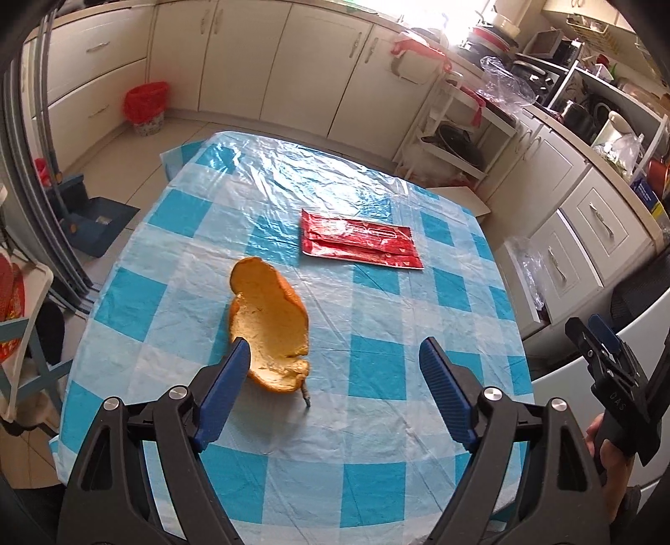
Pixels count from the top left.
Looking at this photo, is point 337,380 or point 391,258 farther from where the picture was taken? Point 391,258
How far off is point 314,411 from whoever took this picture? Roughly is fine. 18 cm
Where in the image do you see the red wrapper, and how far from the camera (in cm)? 362,245, 29 cm
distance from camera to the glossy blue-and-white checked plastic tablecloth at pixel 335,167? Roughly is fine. 38 cm
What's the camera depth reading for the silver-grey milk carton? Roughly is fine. Silver-grey milk carton not visible
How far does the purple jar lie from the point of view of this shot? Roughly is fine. Not in the image
